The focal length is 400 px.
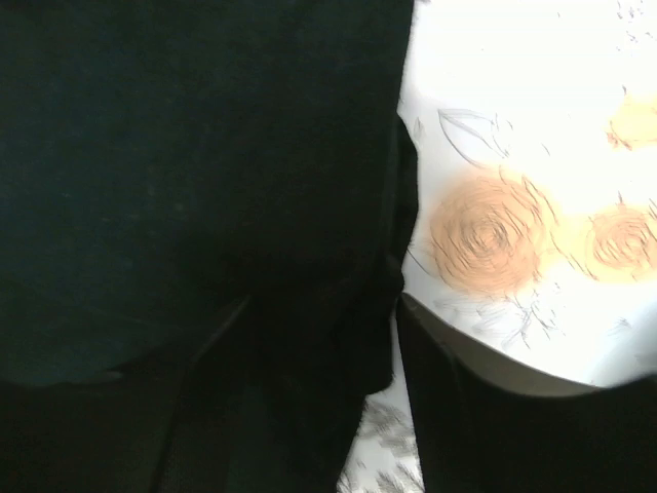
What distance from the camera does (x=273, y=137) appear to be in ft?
0.426

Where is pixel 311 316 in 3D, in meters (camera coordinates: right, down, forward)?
(-0.006, 0.024, 0.145)

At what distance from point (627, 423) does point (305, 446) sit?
14.9 centimetres

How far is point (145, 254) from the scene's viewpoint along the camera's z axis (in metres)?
0.145

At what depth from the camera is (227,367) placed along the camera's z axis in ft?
0.364

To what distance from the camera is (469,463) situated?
0.241 ft

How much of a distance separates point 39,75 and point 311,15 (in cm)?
9.9

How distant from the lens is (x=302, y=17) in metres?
0.121

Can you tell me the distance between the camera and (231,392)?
0.115 metres

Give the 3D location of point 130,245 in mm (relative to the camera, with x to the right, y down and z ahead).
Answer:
(-72, -2, 146)

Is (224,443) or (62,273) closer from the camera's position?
(224,443)

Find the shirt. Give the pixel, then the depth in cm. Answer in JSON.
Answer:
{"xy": [206, 154], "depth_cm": 13.5}

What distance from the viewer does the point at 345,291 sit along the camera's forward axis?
0.141 metres

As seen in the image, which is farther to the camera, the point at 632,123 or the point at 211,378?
the point at 632,123

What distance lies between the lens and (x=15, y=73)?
5.58 inches

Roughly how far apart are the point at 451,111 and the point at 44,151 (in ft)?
0.474

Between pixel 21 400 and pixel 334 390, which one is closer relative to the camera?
pixel 21 400

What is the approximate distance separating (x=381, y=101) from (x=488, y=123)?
36 millimetres
